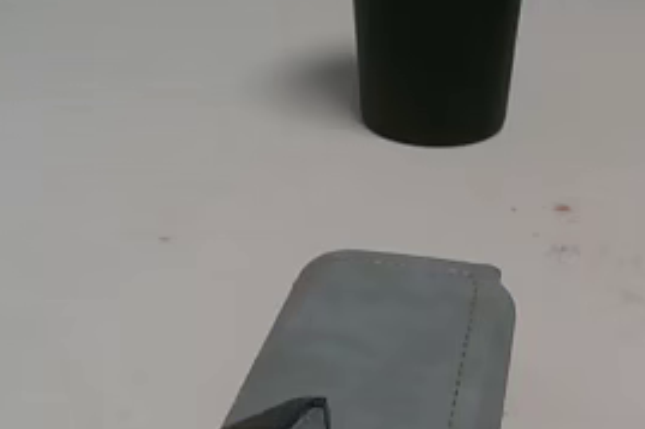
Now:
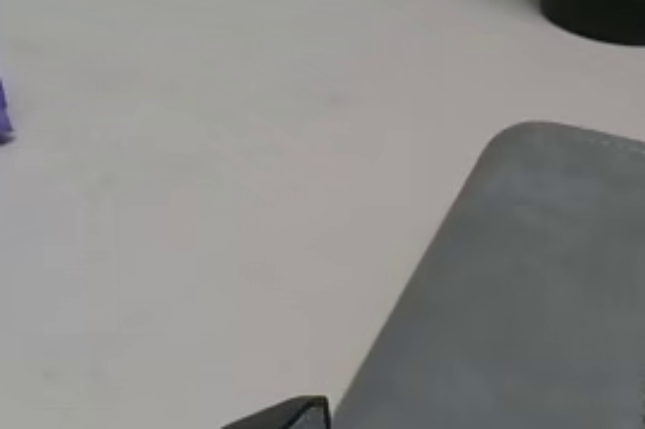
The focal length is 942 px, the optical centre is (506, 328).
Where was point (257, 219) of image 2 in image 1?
[86, 372]
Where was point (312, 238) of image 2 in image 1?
[140, 384]
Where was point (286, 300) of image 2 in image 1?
out of view
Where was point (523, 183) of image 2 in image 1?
[324, 315]
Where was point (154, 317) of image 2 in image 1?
out of view
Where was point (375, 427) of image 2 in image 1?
out of view
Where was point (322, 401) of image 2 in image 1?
on the gripper
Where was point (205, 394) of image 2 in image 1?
out of view
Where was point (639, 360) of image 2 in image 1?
out of view
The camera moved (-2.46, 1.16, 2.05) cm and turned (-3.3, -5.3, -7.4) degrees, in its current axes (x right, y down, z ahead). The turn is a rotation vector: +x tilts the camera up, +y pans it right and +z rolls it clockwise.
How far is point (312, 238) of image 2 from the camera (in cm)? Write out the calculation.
Match in image 1: (140, 384)
Lens distortion: small
With the camera's turn undone = (140, 384) rotated by (3.3, 5.3, 7.4) degrees = (236, 288)
Disparity in x = 236 - 312 = -76 px
Pixels from centre = 236 - 506 = -270 px
Depth = (focal length · move right - pixels from centre · move ahead) / disparity = (942 · (-2.46) - (-270) · 2.05) / (-76) = (-2317.32 - (-553.5)) / (-76) = -1763.82 / (-76) = 23.2 cm
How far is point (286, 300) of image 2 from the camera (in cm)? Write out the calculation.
Match in image 1: out of view, so can't triangulate
Depth by eye ≈ 20.7 cm
